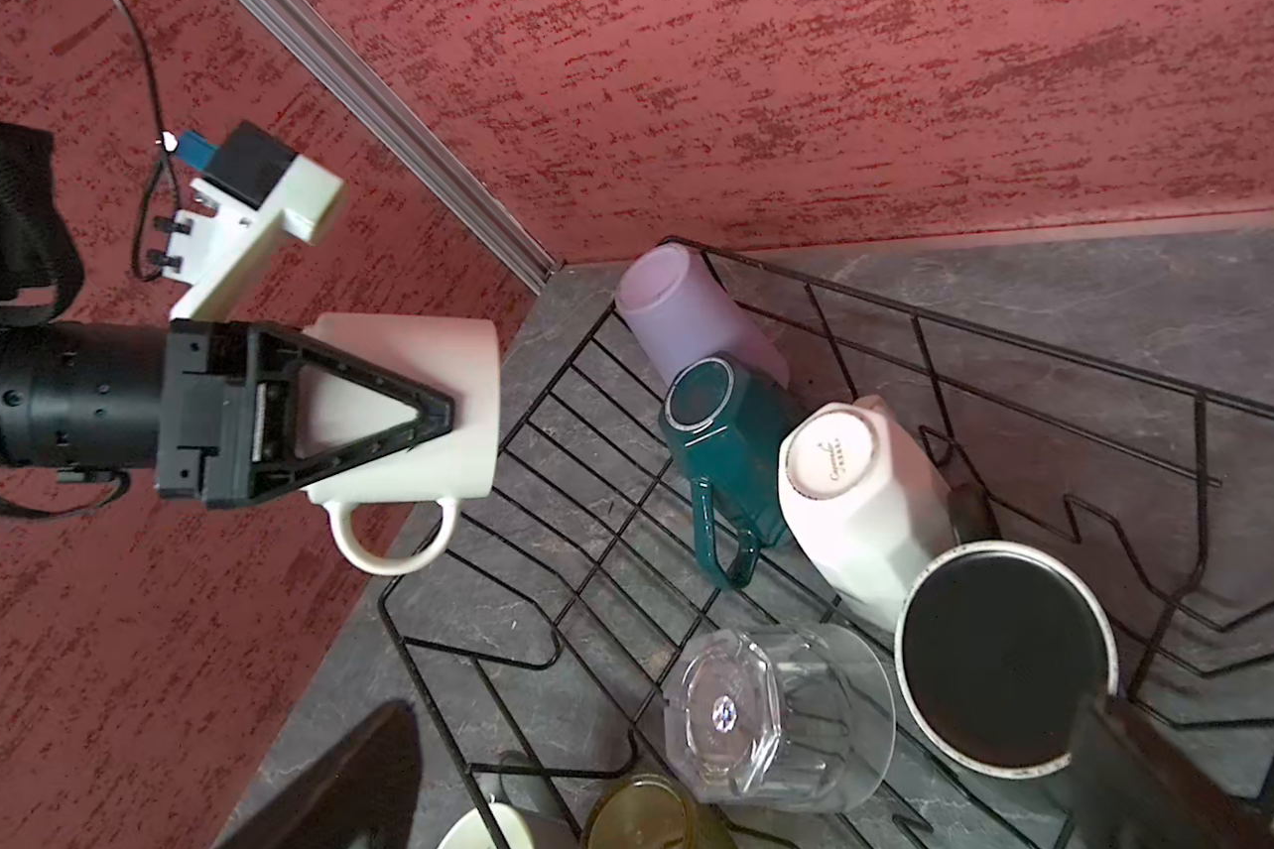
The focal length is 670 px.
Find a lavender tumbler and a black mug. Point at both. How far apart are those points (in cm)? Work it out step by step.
Lavender tumbler: pixel (681, 305), depth ≈ 43.5 cm
Black mug: pixel (1001, 655), depth ≈ 25.2 cm
Offset across the image ≈ 19.2 cm
Depth offset = 43.5 - 25.2 = 18.3 cm
Straight-line distance = √(offset across the image² + depth offset²) = √(19.2² + 18.3²) = 26.5 cm
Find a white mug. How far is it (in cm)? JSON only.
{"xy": [413, 355], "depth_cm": 30.1}
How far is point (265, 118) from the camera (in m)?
0.664
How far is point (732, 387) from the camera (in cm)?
37.6
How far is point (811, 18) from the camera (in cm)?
45.5
